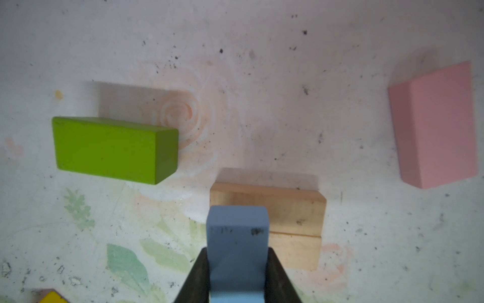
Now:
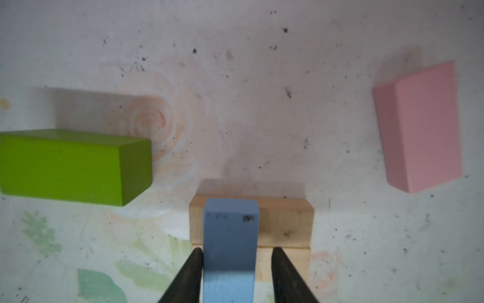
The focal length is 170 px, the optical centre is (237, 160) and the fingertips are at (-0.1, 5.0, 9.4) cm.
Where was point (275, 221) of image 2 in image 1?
[288, 209]
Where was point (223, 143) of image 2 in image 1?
[243, 135]
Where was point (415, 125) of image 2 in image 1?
[429, 123]
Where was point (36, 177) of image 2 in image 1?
[85, 156]
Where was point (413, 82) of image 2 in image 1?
[428, 81]
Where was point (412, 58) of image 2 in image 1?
[428, 59]
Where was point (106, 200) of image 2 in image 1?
[140, 179]
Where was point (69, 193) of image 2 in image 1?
[111, 171]
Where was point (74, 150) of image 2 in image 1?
[118, 133]
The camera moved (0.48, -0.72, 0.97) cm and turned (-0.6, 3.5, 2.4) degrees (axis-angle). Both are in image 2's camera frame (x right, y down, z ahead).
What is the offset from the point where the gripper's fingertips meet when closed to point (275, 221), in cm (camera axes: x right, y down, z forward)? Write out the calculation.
Same point in image 1: (288, 209)
Lens distortion: small, but non-square pixels can throw off triangulation
Depth by eye ≈ 10.2 cm
Right of the camera ≈ 2.3 cm
Down from the camera ≈ 3.4 cm
From the fingertips = (right, down, depth) − fingertips = (2.3, 3.4, 10.2) − (-0.1, 5.0, 9.4) = (2.4, -1.6, 0.8) cm
Would the fingertips close on that exact spot? maybe
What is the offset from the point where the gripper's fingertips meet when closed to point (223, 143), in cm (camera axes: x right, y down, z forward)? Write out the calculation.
Same point in image 1: (243, 135)
Lens distortion: small, but non-square pixels can throw off triangulation
Depth by eye ≈ 10.7 cm
Right of the camera = (x − centre x) × depth ÷ focal length = (223 − 237) × 10.7 ÷ 170 = -0.9 cm
Down from the camera = (y − centre y) × depth ÷ focal length = (143 − 160) × 10.7 ÷ 170 = -1.1 cm
From the fingertips = (right, down, depth) − fingertips = (-0.9, -1.1, 10.7) − (-0.1, 5.0, 9.4) = (-0.8, -6.1, 1.3) cm
Would the fingertips close on that exact spot? no
